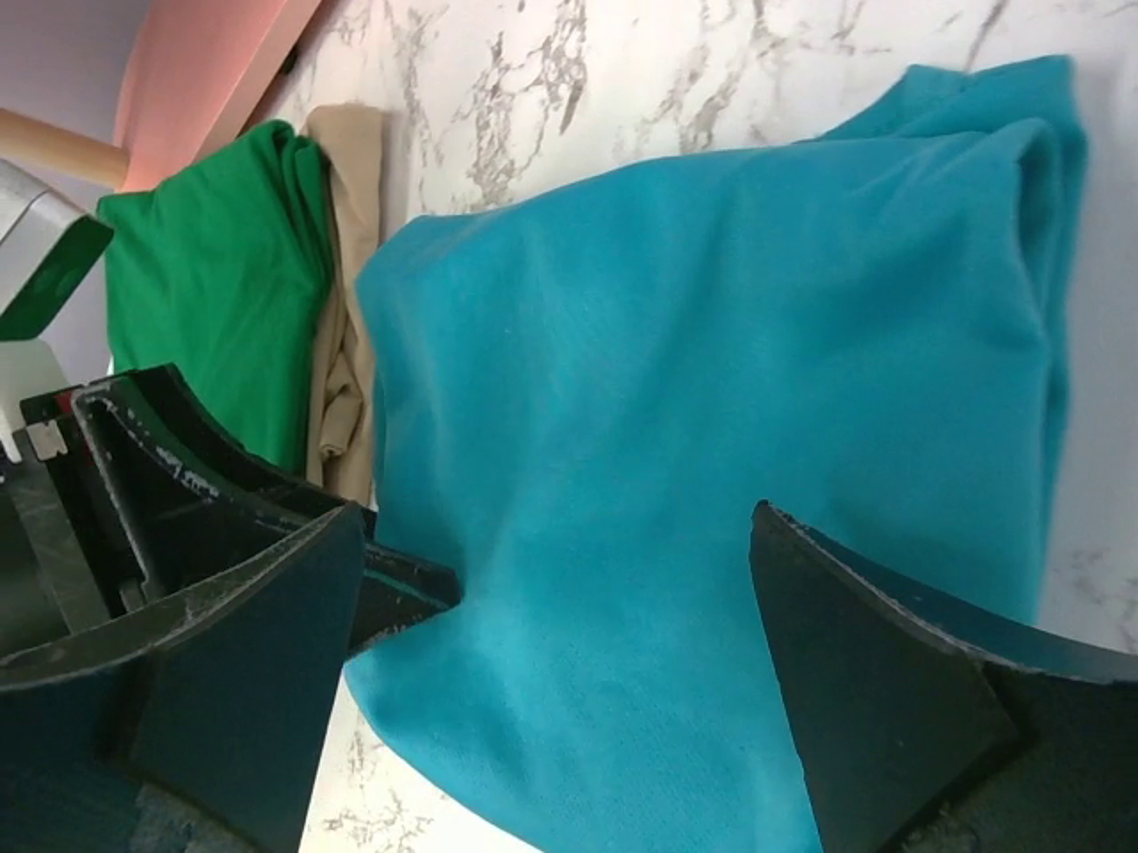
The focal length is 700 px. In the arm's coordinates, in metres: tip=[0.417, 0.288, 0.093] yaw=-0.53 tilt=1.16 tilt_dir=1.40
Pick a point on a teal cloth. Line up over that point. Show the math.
Teal cloth: at (642, 350)
Where the gripper would land: (661, 528)
Offset right in the image ≈ 0.000 m
Offset up in the image ≈ 0.047 m
Image right, in the arm's axes = (cos(yaw), sin(yaw)) = (cos(-0.53), sin(-0.53)) = (0.863, -0.506)
Image up, in the arm's axes = (-sin(yaw), cos(yaw)) = (0.506, 0.863)
Move = offset right × image right + offset up × image up = 0.000 × (0.863, -0.506) + 0.047 × (0.506, 0.863) = (0.024, 0.041) m
Goal = tip + move = (0.417, 0.288) + (0.024, 0.041) = (0.441, 0.329) m
Distance to move = √(0.024² + 0.041²) = 0.048 m
Lined up before the move (within 0.02 m)? 0.048 ≥ 0.02, so no
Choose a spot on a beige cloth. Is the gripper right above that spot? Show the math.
Beige cloth: at (349, 128)
Where the gripper would land: (661, 528)
Offset right in the image ≈ -0.162 m
Offset up in the image ≈ 0.185 m
Image right, in the arm's axes = (cos(yaw), sin(yaw)) = (cos(-0.53), sin(-0.53)) = (0.863, -0.506)
Image up, in the arm's axes = (-sin(yaw), cos(yaw)) = (0.506, 0.863)
Move = offset right × image right + offset up × image up = -0.162 × (0.863, -0.506) + 0.185 × (0.506, 0.863) = (-0.046, 0.242) m
Goal = tip + move = (0.417, 0.288) + (-0.046, 0.242) = (0.371, 0.530) m
Distance to move = √((-0.046)² + 0.242²) = 0.246 m
Lined up (within 0.02 m)? 0.246 ≥ 0.02, so no
